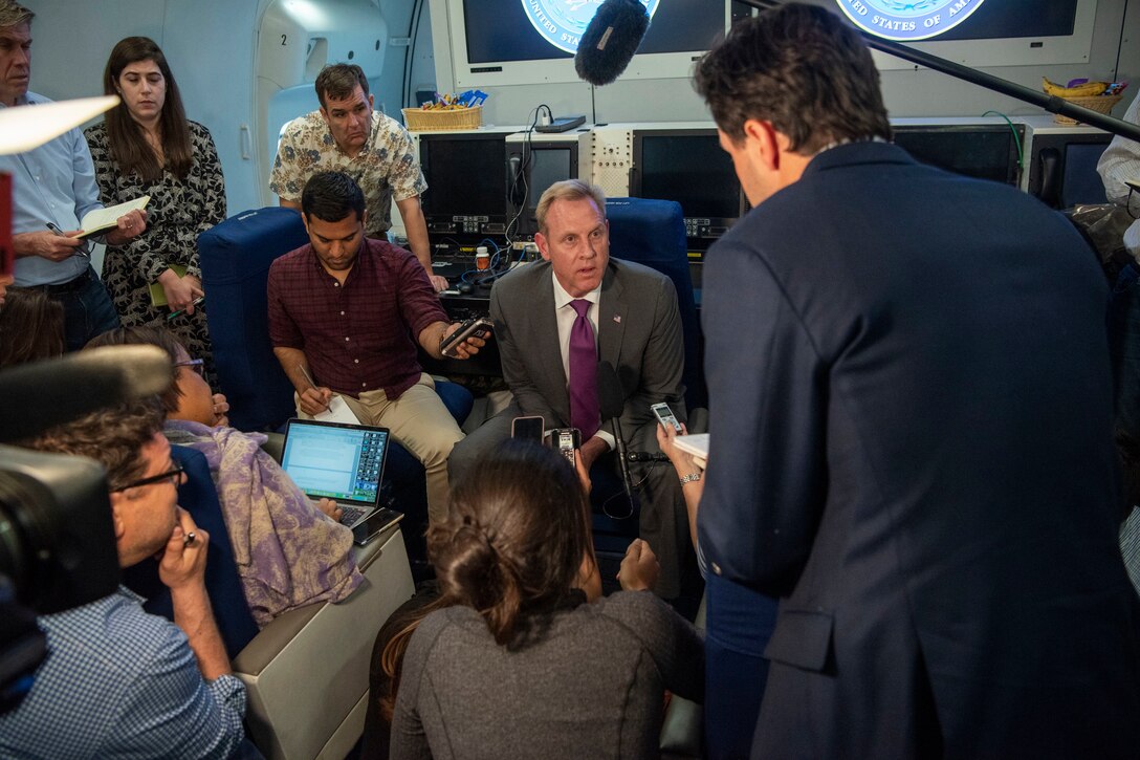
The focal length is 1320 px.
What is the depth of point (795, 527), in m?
1.971
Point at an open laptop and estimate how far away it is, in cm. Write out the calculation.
Pixel: (341, 471)
Edge pixels: (297, 419), (389, 525)
Span in the image = sqrt((389 - 297)**2 + (525 - 419)**2) = 140 px
Physical span ~ 31.4 cm
Depth = focal length * physical span / span in the image = 1320 * 31.4 / 140 = 296.1 cm
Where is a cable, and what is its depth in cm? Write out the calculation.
Pixel: (522, 177)
Edge pixels: (507, 246), (541, 103)
Span in the image = sqrt((541 - 507)**2 + (246 - 103)**2) = 147 px
Physical span ~ 44.9 cm
Depth = focal length * physical span / span in the image = 1320 * 44.9 / 147 = 403.2 cm
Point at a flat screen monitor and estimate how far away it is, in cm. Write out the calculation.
Pixel: (967, 149)
Edge pixels: (895, 137), (1018, 157)
Span in the image = sqrt((1018 - 895)**2 + (157 - 137)**2) = 125 px
Physical span ~ 35.2 cm
Depth = focal length * physical span / span in the image = 1320 * 35.2 / 125 = 371.7 cm
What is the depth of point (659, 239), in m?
3.409
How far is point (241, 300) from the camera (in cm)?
335.3
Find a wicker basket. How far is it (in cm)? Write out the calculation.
Pixel: (442, 118)
Edge pixels: (403, 120), (482, 116)
Span in the image = sqrt((482 - 403)**2 + (120 - 116)**2) = 79 px
Physical span ~ 24.7 cm
Depth = focal length * physical span / span in the image = 1320 * 24.7 / 79 = 412.7 cm
